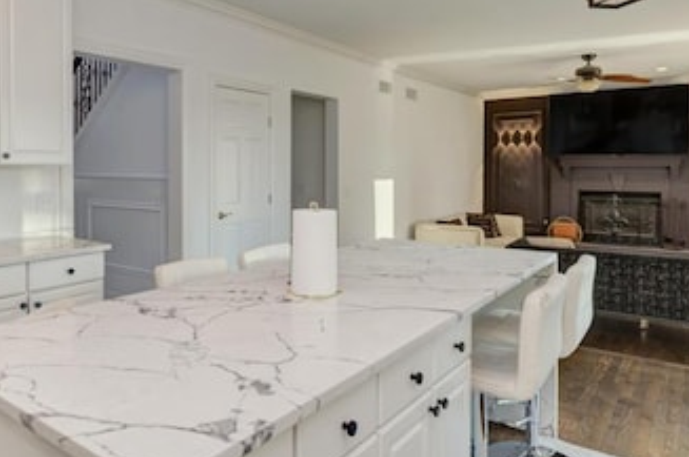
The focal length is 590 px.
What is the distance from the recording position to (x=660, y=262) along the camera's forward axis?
5131mm

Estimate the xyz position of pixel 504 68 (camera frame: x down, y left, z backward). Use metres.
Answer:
(-2.02, -1.92, -7.64)

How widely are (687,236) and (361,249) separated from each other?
7712 millimetres

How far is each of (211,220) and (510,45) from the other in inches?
146

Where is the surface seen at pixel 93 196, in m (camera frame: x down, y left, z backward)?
(-0.27, 2.21, -4.90)

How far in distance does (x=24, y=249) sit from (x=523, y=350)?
2351mm

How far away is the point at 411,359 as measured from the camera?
1.74 meters

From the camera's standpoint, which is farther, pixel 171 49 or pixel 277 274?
pixel 171 49

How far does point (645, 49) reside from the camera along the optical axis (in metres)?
6.70

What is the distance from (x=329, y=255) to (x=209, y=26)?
2.93m

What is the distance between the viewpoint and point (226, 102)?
4.52 m

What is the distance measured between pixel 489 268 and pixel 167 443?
1956 mm

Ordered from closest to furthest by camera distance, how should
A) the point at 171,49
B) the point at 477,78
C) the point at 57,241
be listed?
1. the point at 57,241
2. the point at 171,49
3. the point at 477,78

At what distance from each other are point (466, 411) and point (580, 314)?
94cm

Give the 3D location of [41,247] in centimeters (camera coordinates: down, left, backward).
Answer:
(10, 162, -293)

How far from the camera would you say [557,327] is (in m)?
2.42

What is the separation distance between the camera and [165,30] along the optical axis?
3878mm

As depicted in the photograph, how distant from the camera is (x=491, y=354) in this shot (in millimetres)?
2497

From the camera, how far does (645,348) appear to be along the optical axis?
5074 mm

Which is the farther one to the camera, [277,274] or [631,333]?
[631,333]

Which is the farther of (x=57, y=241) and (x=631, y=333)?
(x=631, y=333)

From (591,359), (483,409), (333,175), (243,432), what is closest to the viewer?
(243,432)

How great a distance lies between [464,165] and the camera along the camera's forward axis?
993cm
